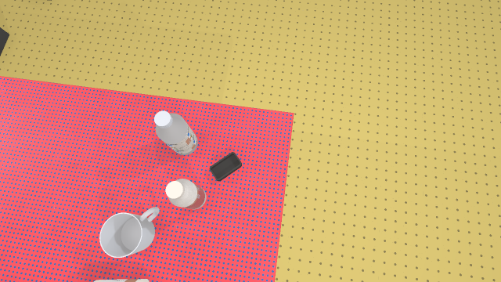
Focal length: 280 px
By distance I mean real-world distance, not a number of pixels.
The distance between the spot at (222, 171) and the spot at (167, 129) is 0.175 m.
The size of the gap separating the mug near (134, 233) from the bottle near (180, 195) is 0.044 m.
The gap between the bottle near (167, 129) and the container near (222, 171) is 0.059 m.
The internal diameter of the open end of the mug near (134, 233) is 0.079 m.
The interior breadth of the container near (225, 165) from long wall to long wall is 0.030 m.
